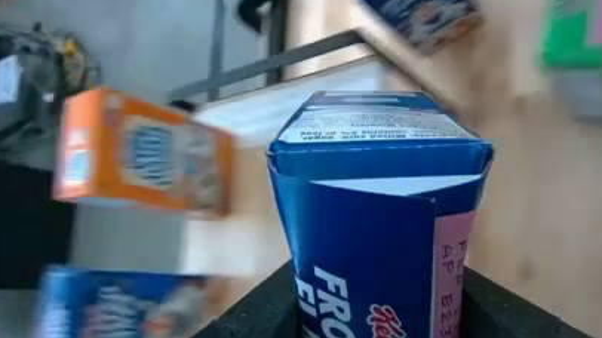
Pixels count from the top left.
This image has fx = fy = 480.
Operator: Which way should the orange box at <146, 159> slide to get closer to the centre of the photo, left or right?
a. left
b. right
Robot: b
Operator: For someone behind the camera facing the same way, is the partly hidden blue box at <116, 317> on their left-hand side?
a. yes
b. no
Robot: a
